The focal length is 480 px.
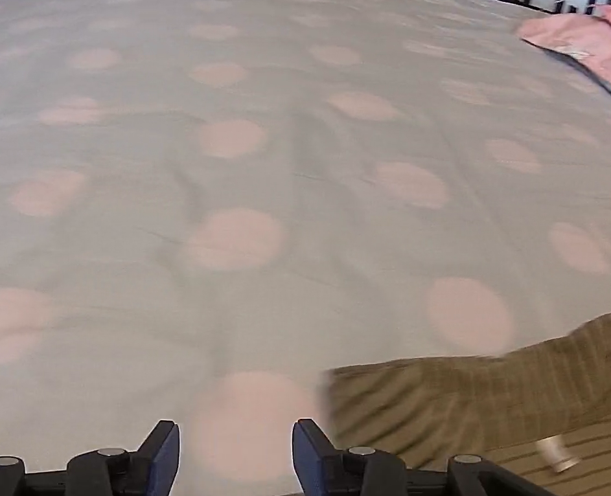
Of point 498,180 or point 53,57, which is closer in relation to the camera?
point 498,180

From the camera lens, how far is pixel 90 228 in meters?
0.33

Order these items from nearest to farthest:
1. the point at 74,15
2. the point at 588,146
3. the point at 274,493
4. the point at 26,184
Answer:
the point at 274,493, the point at 26,184, the point at 588,146, the point at 74,15

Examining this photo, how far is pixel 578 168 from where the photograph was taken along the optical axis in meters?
0.50

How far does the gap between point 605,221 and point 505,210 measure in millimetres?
137

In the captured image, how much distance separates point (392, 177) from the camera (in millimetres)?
419

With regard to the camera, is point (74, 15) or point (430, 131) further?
point (74, 15)

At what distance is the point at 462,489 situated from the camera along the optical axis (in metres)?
0.08

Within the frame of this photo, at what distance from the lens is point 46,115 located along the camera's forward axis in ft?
1.47

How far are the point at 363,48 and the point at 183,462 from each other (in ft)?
1.94

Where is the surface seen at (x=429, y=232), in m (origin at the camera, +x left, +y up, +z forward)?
(-0.098, 0.014, 0.373)

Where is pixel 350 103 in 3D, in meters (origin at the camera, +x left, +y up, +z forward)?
(-0.051, 0.157, 0.509)

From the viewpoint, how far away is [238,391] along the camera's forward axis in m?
0.26

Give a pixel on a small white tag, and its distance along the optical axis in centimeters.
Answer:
[556,453], 23.6 centimeters

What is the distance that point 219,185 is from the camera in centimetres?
38.1

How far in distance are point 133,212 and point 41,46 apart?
0.45 m

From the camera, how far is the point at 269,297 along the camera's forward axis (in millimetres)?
306

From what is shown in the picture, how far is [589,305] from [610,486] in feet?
0.53
